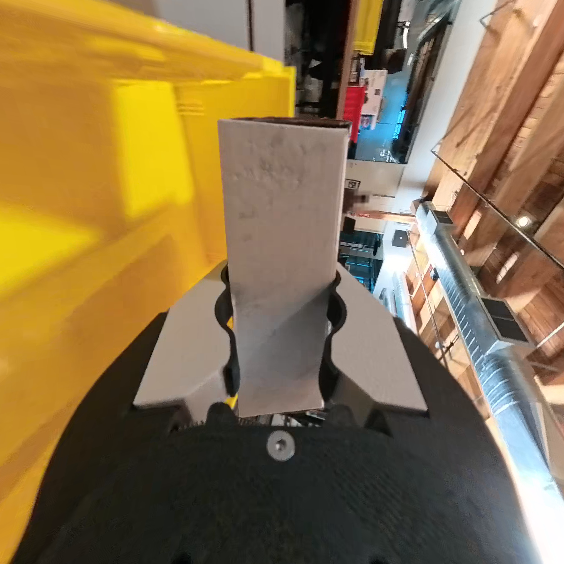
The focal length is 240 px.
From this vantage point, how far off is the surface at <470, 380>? The surface at <470, 380> is at a depth of 12.8 feet.
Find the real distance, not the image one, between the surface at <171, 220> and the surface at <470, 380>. A string stretched from the surface at <171, 220> to the surface at <470, 380> would measure 17.0 feet.
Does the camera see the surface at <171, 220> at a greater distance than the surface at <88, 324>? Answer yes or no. yes
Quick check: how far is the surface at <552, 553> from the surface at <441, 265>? The actual distance between the surface at <552, 553> and the surface at <441, 265> is close to 10.8 feet.
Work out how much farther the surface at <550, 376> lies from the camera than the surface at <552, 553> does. Along the optical axis, the surface at <550, 376> is offset behind the surface at <552, 553> by 2.4 feet.
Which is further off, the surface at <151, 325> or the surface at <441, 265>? Of the surface at <151, 325> and the surface at <441, 265>, the more remote from the camera is the surface at <441, 265>.
